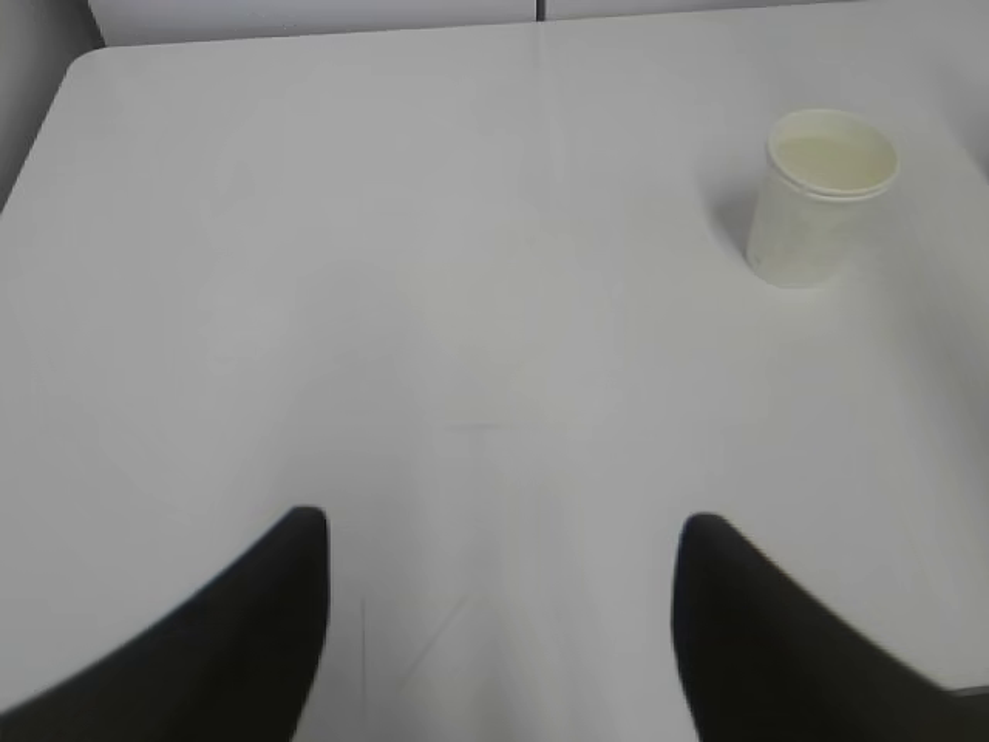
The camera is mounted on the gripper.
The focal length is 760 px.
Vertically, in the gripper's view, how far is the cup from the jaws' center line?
up by 1.6 cm
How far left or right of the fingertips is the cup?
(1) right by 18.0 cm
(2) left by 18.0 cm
(1) right by 18.0 cm
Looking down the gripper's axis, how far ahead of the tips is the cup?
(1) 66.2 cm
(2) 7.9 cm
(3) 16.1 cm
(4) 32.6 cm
(4) 32.6 cm
